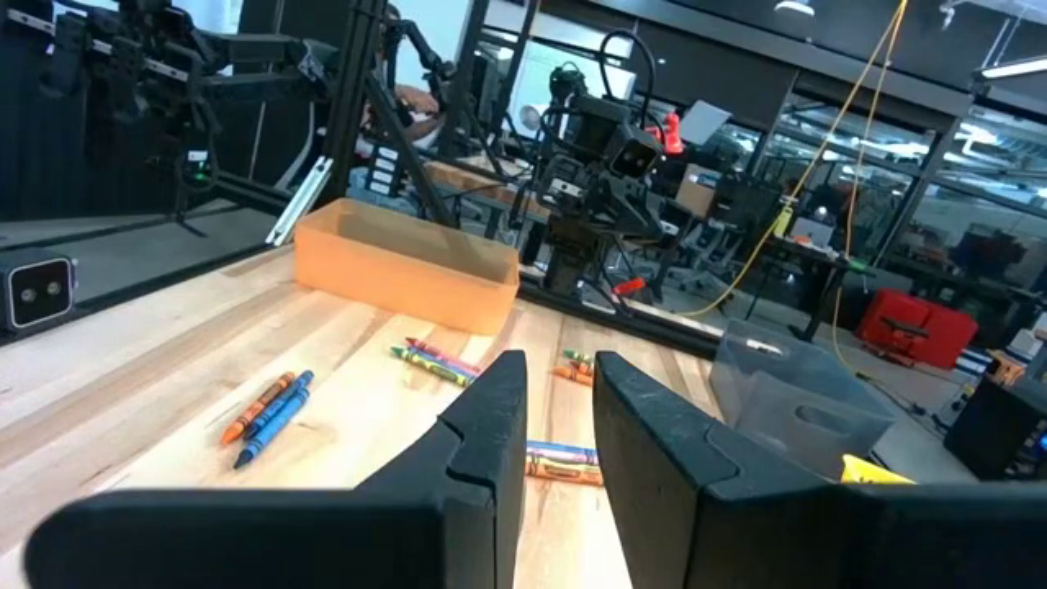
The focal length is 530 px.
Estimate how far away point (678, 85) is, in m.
3.67
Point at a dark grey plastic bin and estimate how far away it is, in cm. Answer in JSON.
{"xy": [794, 401], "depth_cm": 51.1}
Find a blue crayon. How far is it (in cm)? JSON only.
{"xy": [296, 401], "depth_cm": 38.3}
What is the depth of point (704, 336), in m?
0.80
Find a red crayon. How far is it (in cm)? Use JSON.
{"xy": [416, 344], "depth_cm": 52.5}
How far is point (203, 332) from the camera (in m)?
0.43
